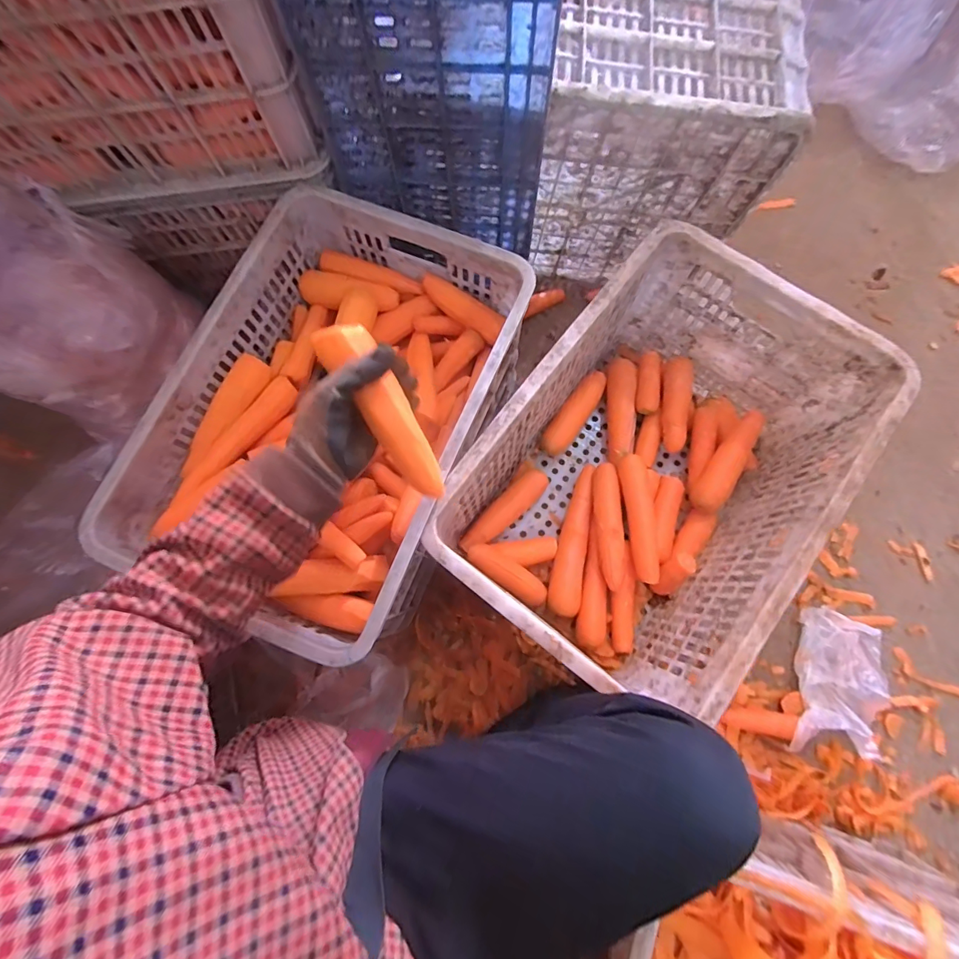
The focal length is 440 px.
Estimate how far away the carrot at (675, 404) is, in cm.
72.2
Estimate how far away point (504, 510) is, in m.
0.69
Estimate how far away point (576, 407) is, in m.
0.74
